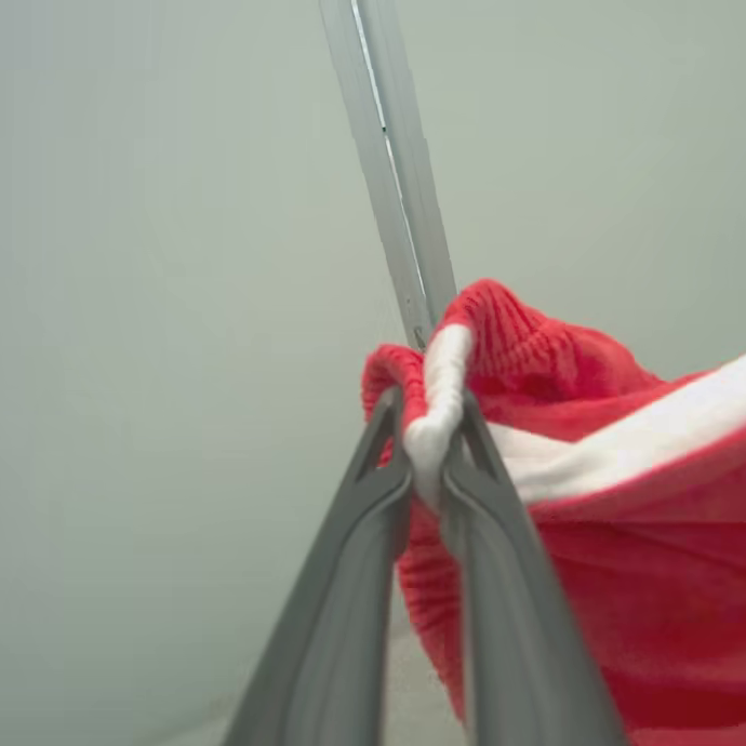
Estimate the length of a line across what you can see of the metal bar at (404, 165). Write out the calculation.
Physical size ≈ 7.4 cm
Endpoints: (364, 175), (429, 160)
Size in the image = √((429 − 364)² + (175 − 160)²) = 67 px
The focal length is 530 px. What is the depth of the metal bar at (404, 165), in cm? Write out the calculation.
Distance from the camera = focal length × physical size ÷ size in the image = 530 × 7.4 ÷ 67 = 58.5 cm
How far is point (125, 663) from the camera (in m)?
0.64
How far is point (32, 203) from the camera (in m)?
0.48
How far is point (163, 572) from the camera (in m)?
0.62
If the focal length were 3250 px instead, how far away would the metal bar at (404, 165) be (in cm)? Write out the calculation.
Distance from the camera = focal length × physical size ÷ size in the image = 3250 × 7.4 ÷ 67 = 359.0 cm
